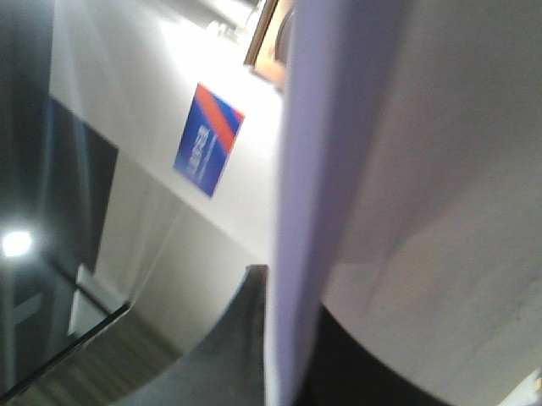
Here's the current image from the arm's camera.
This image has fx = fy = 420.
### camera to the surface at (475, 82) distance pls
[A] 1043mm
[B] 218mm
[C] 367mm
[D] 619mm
[B]

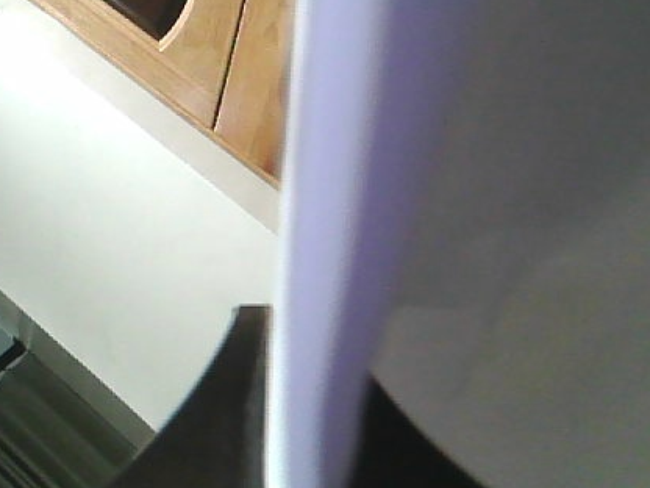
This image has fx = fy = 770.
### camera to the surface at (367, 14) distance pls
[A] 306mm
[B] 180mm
[B]

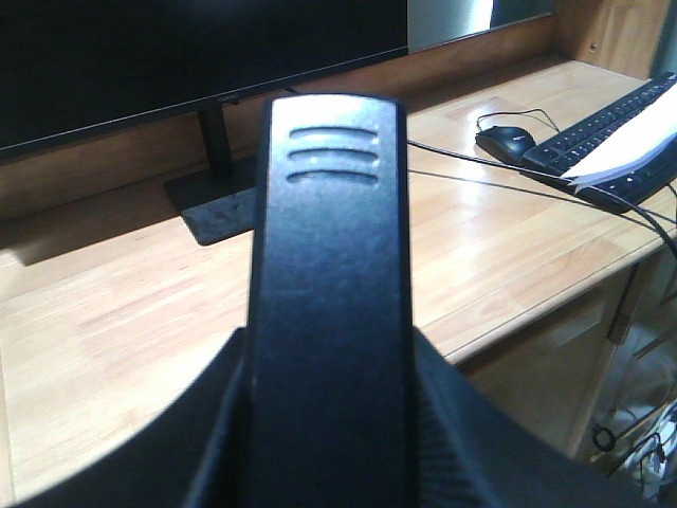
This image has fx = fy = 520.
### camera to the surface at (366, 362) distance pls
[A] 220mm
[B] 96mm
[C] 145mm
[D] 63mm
[B]

